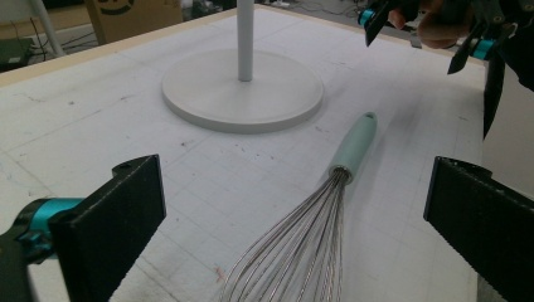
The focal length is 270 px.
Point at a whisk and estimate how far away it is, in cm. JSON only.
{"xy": [286, 269], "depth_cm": 18.1}
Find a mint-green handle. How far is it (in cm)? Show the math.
Pixel: (357, 141)
Edges: (344, 139), (365, 150)
Apparent size = √((365 - 344)² + (150 - 139)²) = 24 px
Physical size ≈ 2.2 cm
Depth = focal length × physical size / apparent size = 270 × 2.2 / 24 = 24.8 cm
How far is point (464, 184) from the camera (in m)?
0.079
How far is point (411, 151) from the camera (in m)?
0.290
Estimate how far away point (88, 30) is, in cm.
211.5
